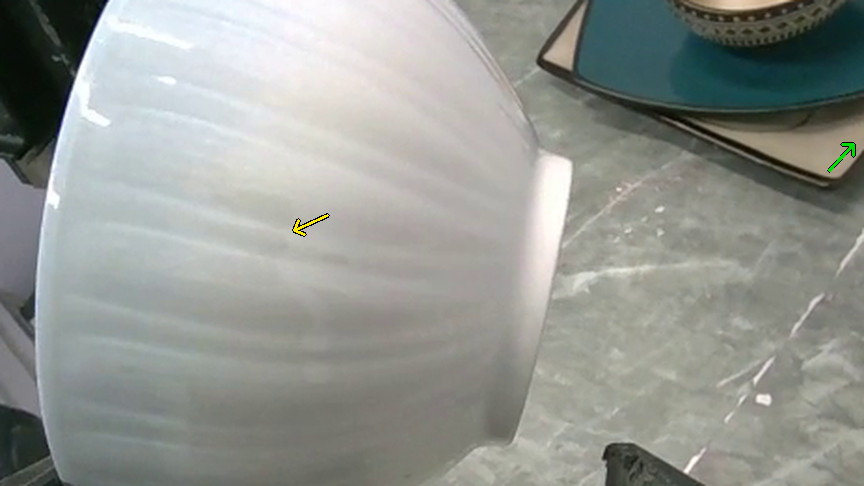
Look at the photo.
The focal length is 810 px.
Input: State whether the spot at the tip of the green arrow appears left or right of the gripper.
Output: right
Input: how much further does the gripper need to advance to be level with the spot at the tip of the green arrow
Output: 26.4 cm
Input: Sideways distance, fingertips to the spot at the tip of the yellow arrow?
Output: 0.6 cm left
